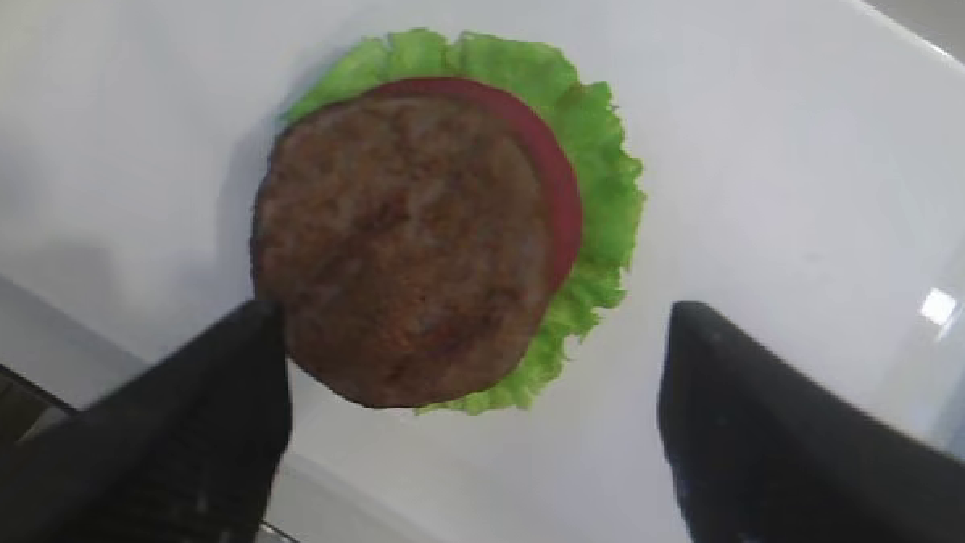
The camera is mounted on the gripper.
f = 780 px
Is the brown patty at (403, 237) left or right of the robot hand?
left
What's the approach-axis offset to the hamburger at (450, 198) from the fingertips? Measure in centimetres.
10.4 cm
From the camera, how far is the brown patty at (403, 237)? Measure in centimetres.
22.5 cm
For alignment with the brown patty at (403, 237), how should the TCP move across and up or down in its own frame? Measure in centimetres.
left by 2.1 cm, down by 2.5 cm
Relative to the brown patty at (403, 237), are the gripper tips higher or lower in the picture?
lower
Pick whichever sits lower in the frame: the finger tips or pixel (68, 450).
pixel (68, 450)
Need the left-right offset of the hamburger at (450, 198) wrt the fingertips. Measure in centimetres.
left by 0.8 cm
